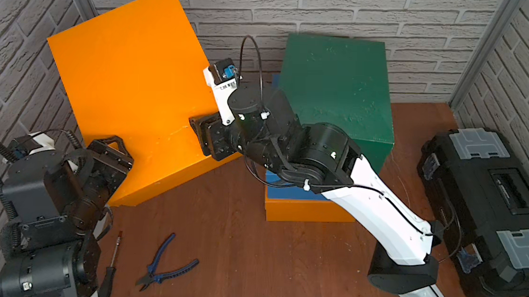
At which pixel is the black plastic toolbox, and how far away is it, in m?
(498, 234), 0.739 m
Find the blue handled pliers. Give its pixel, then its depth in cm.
(149, 276), 83.7 cm
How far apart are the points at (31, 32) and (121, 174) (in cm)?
50.8
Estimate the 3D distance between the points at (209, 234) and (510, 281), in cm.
69.3
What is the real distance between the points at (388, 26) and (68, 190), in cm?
96.6
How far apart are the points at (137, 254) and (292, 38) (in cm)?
68.6
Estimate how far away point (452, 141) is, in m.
0.901
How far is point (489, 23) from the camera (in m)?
1.032
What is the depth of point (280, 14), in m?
1.012
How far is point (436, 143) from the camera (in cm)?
91.7
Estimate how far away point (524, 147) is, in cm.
92.0
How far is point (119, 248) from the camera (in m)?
0.889
